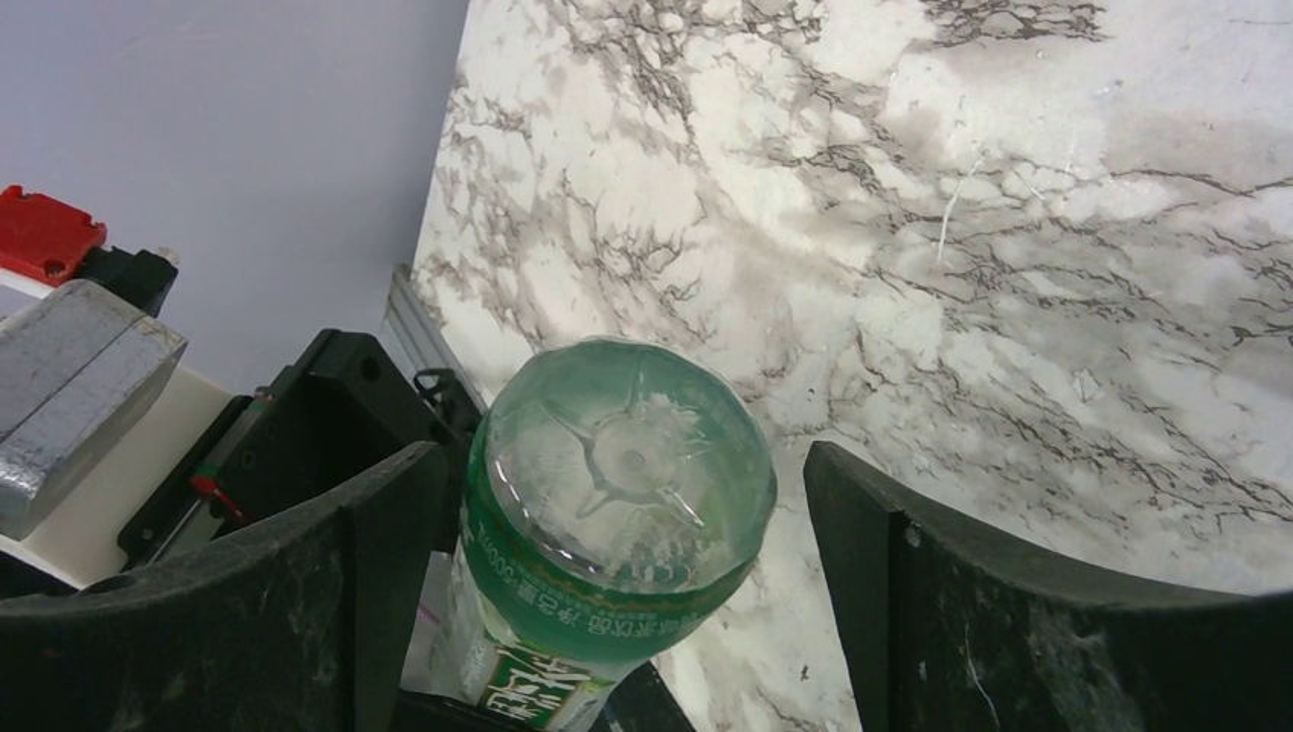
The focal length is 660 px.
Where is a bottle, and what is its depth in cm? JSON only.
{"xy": [621, 488], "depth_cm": 12.4}
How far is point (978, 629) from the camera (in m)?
0.072
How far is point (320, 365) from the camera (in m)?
0.198
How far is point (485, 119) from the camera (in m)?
0.582
